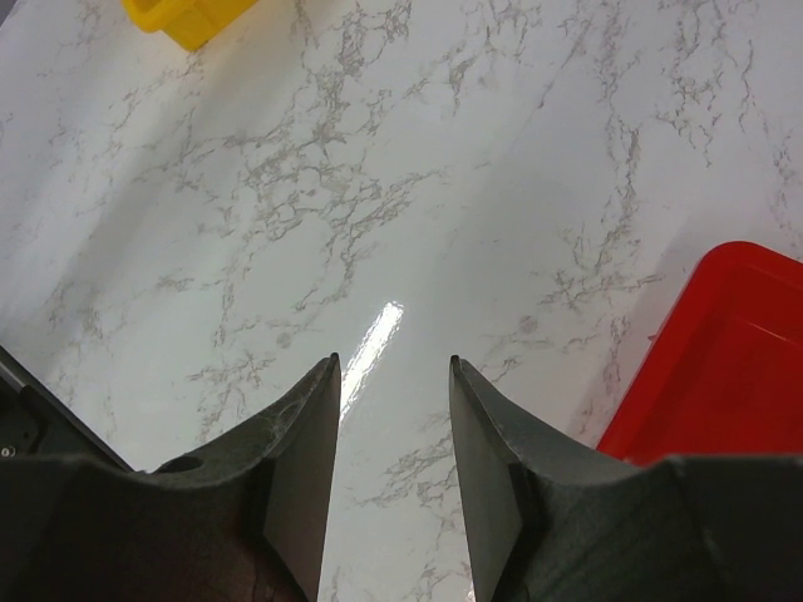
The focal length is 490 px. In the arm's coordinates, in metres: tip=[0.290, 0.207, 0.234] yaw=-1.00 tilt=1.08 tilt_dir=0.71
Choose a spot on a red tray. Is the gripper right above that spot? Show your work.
Red tray: at (728, 364)
Where the gripper would land: (469, 386)
Error right in the picture ≈ 0.169 m
Error up in the picture ≈ 0.012 m
Picture right, in the arm's axes = (cos(yaw), sin(yaw)) = (cos(-1.00), sin(-1.00)) = (0.540, -0.841)
Picture up, in the arm's axes = (-sin(yaw), cos(yaw)) = (0.841, 0.540)
Move = error right × picture right + error up × picture up = 0.169 × (0.540, -0.841) + 0.012 × (0.841, 0.540) = (0.101, -0.136) m
Target = tip + move = (0.290, 0.207) + (0.101, -0.136) = (0.391, 0.071) m
Length of the move = √(0.101² + (-0.136)²) = 0.169 m
Lined up (within 0.02 m)? 0.169 ≥ 0.02, so no
